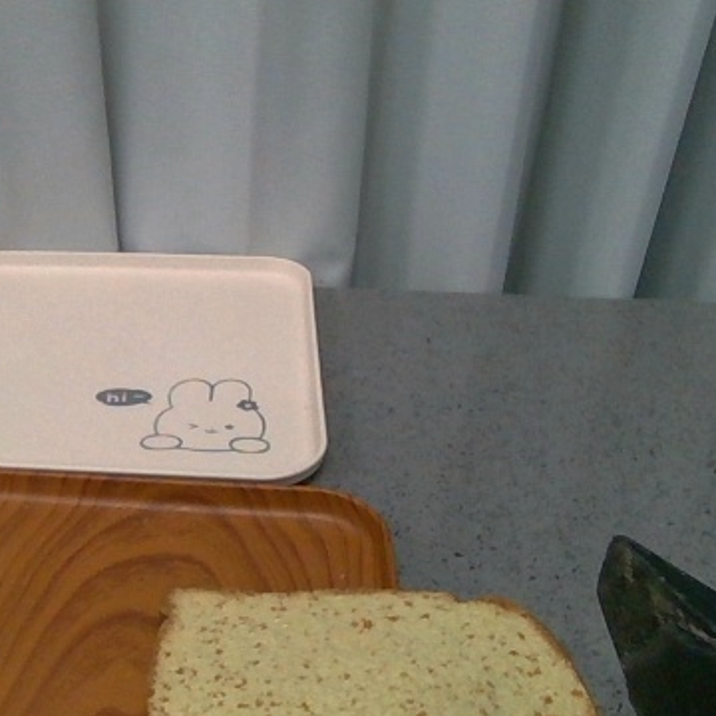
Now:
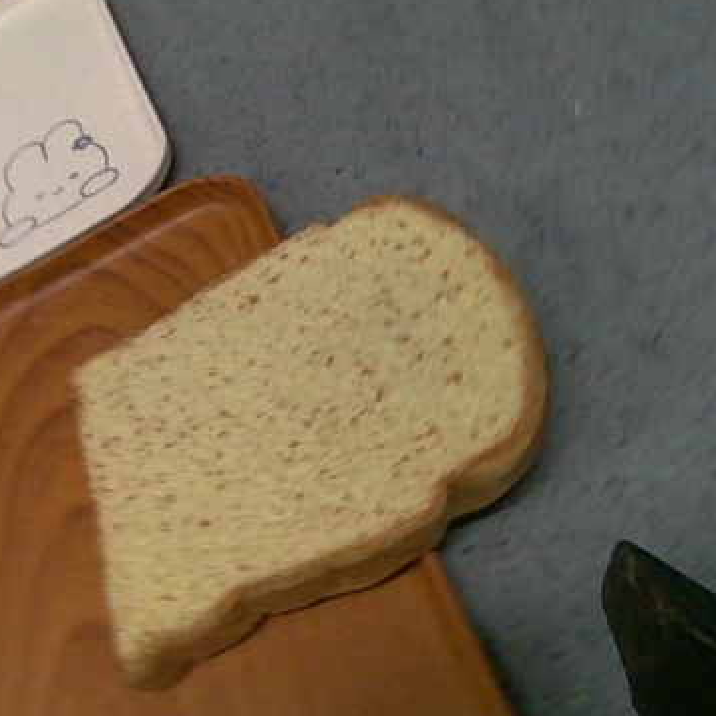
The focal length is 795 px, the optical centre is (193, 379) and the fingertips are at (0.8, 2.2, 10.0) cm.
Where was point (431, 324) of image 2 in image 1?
out of view
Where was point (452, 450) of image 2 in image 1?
out of view
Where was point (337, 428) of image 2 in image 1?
out of view
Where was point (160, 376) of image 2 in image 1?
[256, 641]
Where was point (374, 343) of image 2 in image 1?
out of view
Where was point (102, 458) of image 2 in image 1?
[172, 681]
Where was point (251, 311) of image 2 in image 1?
[362, 632]
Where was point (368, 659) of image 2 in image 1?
out of view
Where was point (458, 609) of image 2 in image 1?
out of view
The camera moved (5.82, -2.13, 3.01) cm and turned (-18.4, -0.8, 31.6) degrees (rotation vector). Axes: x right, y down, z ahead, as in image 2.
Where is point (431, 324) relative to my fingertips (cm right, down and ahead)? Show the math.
Same point in image 1: out of view, so can't triangulate
Depth by eye ≈ 21.8 cm
Right of the camera = (x - centre x) · depth / focal length = (431 - 193) · 21.8 / 795 = 6.5 cm
Down from the camera = (y - centre y) · depth / focal length = (324 - 379) · 21.8 / 795 = -1.5 cm
From the fingertips = (right, down, depth) - fingertips = (6.5, -1.5, 21.8) - (0.8, 2.2, 10.0) = (5.7, -3.7, 11.8) cm
Between the fingers? no
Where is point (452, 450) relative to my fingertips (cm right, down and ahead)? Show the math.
Same point in image 1: out of view, so can't triangulate
Depth by eye ≈ 19.8 cm
Right of the camera = (x - centre x) · depth / focal length = (452 - 193) · 19.8 / 795 = 6.5 cm
Down from the camera = (y - centre y) · depth / focal length = (450 - 379) · 19.8 / 795 = 1.8 cm
From the fingertips = (right, down, depth) - fingertips = (6.5, 1.8, 19.8) - (0.8, 2.2, 10.0) = (5.7, -0.4, 9.8) cm
Between the fingers? no
